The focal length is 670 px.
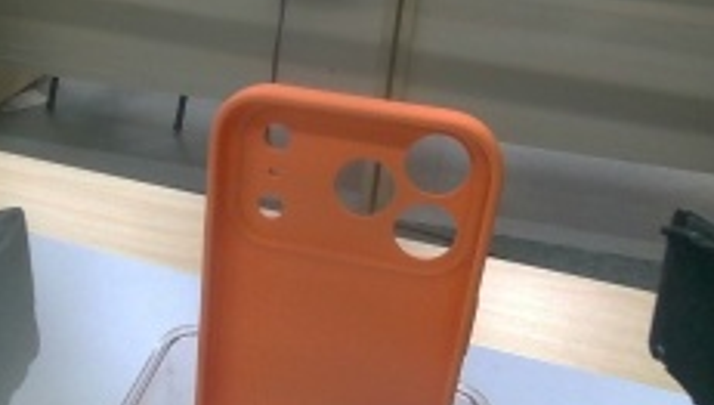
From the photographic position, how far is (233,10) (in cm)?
140.1

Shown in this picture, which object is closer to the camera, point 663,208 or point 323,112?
point 323,112

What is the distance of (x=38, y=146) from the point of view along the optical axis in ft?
5.854

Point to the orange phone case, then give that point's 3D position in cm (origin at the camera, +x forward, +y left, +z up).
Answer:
(341, 332), at (19.7, 0.5, -3.8)

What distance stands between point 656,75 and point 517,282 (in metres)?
1.123

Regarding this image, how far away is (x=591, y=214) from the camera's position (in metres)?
1.779

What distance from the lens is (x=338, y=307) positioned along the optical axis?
0.195 metres

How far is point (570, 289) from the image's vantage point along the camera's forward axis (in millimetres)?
404

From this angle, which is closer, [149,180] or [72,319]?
[72,319]

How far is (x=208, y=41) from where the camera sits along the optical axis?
56.84 inches

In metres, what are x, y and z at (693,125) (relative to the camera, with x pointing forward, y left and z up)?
(1.417, -0.667, 0.156)

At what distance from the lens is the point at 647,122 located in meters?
1.424

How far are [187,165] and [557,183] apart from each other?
100.4cm

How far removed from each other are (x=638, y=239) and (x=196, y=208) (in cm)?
151.1

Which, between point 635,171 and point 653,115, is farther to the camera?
point 635,171

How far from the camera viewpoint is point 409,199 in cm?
18.3

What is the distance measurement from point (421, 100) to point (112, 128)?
964 millimetres

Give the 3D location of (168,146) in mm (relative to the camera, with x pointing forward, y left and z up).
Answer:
(1851, 534, 157)
